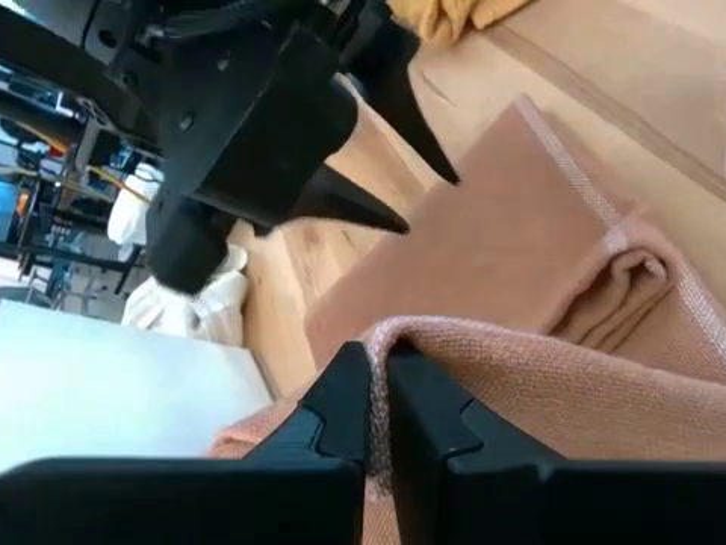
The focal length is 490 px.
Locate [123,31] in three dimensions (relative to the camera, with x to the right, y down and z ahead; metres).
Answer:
(-0.076, -0.076, 0.150)

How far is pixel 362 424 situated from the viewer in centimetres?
6.7

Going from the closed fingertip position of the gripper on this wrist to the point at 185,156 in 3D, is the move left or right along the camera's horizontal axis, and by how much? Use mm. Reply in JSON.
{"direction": "left", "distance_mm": 51}

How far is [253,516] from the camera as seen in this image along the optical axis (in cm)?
3.5

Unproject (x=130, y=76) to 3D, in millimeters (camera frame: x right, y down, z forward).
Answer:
(-75, -63, 153)

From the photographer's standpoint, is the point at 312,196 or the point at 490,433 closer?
the point at 490,433

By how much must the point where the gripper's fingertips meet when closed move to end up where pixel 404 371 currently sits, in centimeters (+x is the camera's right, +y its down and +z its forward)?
(0.5, -0.3, -2.3)

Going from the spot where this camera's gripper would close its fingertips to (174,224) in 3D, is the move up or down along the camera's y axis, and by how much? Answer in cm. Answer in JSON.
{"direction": "up", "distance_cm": 4.0}

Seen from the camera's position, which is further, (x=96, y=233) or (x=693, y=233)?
(x=96, y=233)

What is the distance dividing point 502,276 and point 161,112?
0.173 metres

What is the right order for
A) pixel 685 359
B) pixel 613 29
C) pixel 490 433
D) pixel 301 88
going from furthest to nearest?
pixel 613 29 → pixel 685 359 → pixel 301 88 → pixel 490 433

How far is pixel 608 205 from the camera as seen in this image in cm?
21.4

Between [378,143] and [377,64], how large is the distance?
0.626 ft

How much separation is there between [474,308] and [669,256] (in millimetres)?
90

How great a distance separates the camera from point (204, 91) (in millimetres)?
127

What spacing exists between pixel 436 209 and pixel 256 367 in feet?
0.700

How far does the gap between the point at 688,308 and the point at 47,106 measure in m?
0.993

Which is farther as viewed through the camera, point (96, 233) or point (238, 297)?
point (96, 233)

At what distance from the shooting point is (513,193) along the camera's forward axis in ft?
0.835

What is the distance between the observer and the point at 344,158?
401 millimetres

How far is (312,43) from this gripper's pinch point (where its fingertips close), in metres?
0.076

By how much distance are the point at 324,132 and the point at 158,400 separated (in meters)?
0.250

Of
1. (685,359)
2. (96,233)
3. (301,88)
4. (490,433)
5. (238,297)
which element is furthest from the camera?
(96,233)

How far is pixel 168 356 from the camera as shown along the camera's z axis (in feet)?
1.177

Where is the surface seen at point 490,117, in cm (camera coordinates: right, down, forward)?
(7.3, -8.9, 28.6)

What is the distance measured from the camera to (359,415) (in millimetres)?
70

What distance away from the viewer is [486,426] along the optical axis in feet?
0.222
